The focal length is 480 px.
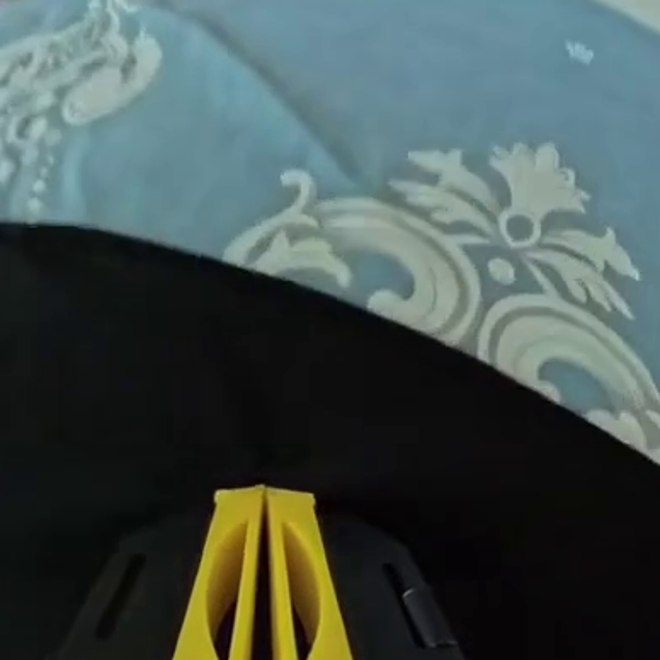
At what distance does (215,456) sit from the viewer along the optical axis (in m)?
0.20

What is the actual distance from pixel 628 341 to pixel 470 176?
0.12 meters

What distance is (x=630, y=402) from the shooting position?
0.22m

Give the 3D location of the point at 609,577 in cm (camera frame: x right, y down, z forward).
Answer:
(13.0, 9.7, 17.6)

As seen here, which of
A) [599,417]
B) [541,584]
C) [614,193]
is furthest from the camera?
[614,193]

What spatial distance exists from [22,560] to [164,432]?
3.82 inches

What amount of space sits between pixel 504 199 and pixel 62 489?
11.08 inches

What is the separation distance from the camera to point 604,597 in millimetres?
172

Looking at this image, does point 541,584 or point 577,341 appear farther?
point 577,341

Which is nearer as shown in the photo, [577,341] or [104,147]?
[577,341]

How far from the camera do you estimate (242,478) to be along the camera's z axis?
19.6 centimetres

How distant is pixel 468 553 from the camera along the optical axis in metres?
0.18

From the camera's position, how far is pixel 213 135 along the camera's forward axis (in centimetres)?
30.6

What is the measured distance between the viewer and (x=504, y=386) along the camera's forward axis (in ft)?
0.72

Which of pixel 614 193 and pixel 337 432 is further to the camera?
pixel 614 193

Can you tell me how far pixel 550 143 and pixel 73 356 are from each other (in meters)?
0.31

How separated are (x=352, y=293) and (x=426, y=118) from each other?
14.3 cm

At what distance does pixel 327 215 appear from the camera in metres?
0.27

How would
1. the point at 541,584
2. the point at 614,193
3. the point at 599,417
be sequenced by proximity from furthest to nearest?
the point at 614,193
the point at 599,417
the point at 541,584

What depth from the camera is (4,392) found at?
8.81 inches

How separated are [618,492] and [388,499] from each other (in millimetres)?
111

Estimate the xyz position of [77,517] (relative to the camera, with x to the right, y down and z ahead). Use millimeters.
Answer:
(-119, 81, 190)

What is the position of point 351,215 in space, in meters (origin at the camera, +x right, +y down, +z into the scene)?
(0.012, -0.063, 0.268)
